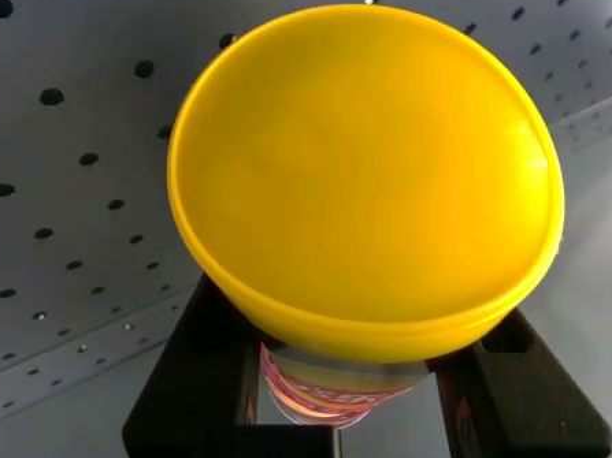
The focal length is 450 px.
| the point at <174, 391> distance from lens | 3 inches |
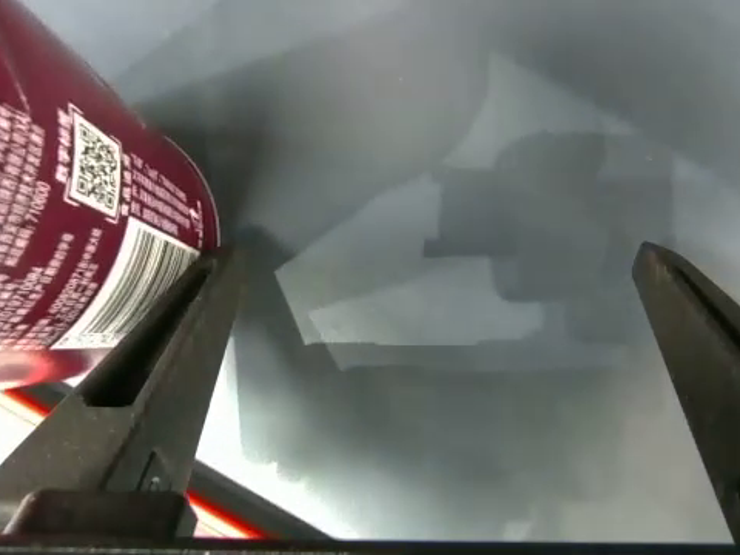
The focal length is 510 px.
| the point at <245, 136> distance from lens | 6 inches |
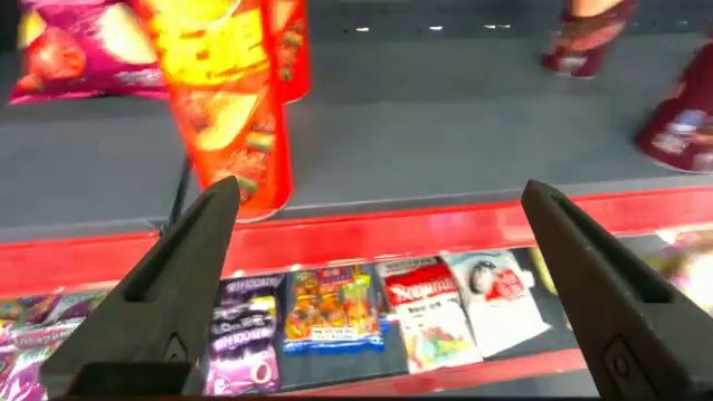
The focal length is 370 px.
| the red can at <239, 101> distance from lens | 7 inches |
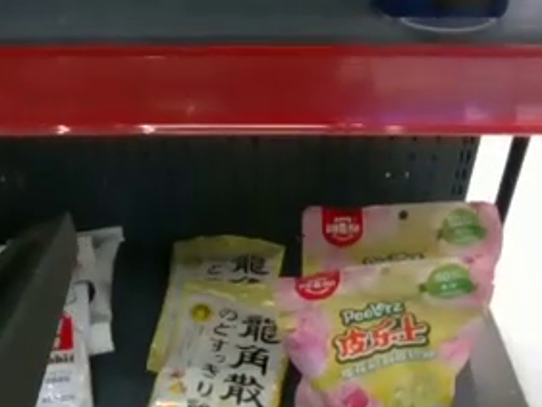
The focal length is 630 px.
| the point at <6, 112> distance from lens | 12 inches |
